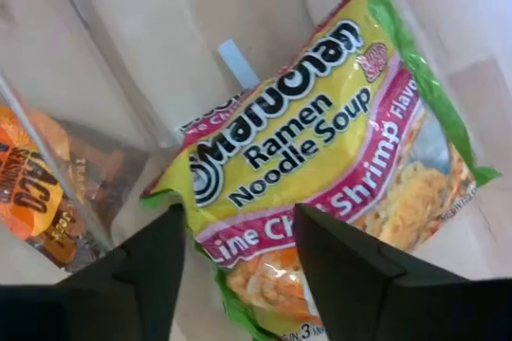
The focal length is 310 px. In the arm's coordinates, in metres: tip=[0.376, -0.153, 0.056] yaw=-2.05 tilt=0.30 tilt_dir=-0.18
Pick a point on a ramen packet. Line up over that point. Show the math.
Ramen packet: at (314, 180)
Where the gripper would land: (246, 215)
Error right in the image: about 0.025 m
Error up in the image: about 0.014 m
Image right, in the arm's axes = (cos(yaw), sin(yaw)) = (cos(-2.05), sin(-2.05)) = (-0.461, -0.887)
Image up, in the arm's axes = (-sin(yaw), cos(yaw)) = (0.887, -0.461)
Move = error right * image right + error up * image up = 0.025 * (-0.461, -0.887) + 0.014 * (0.887, -0.461) = (0.001, -0.029) m
Target = tip + move = (0.376, -0.153) + (0.001, -0.029) = (0.377, -0.182) m
Length of the move = sqrt(0.001^2 + (-0.029)^2) = 0.029 m
Lined up already (within 0.02 m)? 0.029 >= 0.02, so no
